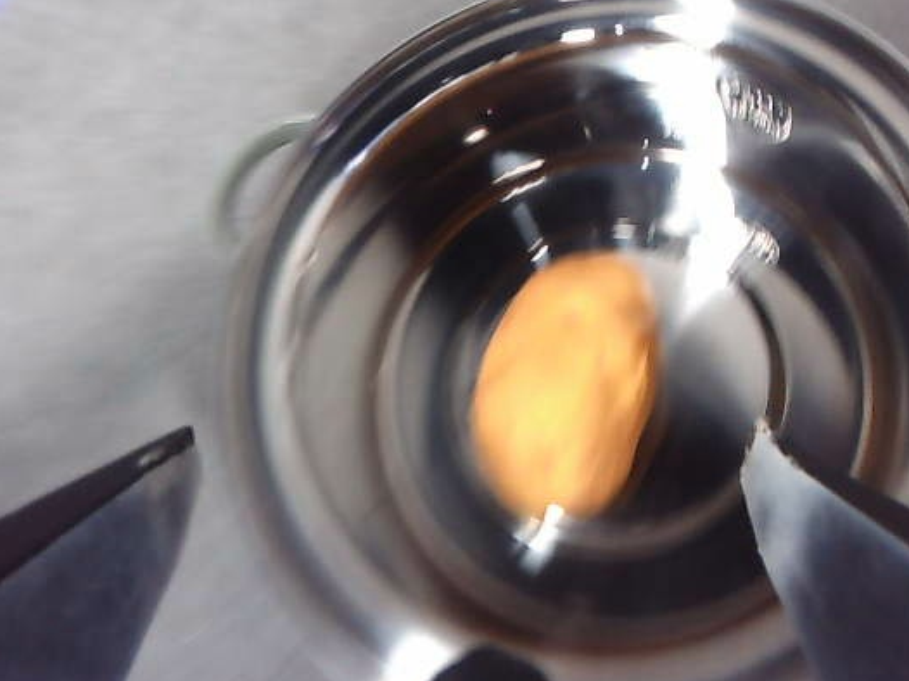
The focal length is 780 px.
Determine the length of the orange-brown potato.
I'd guess 3.7 inches.

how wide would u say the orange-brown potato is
Around 2.4 inches, I'd say.

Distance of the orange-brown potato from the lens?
Somewhere near 10.0 inches.

